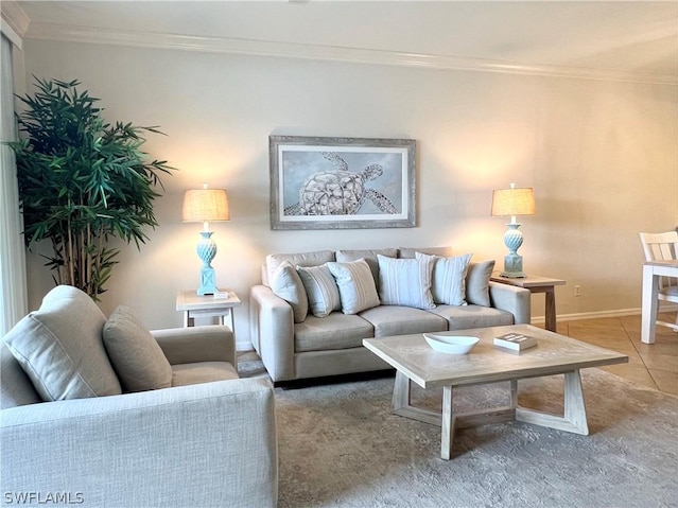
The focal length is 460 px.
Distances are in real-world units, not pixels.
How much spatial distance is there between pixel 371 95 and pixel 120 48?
2101 millimetres

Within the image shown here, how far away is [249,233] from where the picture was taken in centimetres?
398

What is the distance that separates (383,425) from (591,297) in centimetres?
359

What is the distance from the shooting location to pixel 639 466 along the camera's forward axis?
2.10m

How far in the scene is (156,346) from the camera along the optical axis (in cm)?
207

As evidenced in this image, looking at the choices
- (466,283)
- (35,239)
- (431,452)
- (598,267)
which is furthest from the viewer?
(598,267)

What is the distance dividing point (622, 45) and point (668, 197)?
2.09 m

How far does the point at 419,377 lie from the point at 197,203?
7.10 ft

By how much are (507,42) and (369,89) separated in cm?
124

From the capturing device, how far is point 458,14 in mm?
3368

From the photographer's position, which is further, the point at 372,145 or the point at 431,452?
the point at 372,145

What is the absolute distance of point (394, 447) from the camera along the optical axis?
90.7 inches

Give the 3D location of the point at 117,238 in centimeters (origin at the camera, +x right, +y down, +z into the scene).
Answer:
(-175, -13, 365)

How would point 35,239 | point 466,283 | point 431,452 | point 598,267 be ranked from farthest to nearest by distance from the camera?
point 598,267, point 466,283, point 35,239, point 431,452

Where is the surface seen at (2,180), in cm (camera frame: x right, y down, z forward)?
(-209, -45, 288)

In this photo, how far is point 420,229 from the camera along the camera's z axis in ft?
14.6

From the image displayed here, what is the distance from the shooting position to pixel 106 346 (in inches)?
69.7

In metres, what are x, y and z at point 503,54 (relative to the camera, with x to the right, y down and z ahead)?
(1.52, -1.84, 4.27)

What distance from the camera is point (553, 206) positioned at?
4869 millimetres

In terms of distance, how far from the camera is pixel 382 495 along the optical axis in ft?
6.27

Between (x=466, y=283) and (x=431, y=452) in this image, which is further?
(x=466, y=283)

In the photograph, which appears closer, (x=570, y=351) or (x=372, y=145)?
(x=570, y=351)

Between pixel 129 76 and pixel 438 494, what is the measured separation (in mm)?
3593
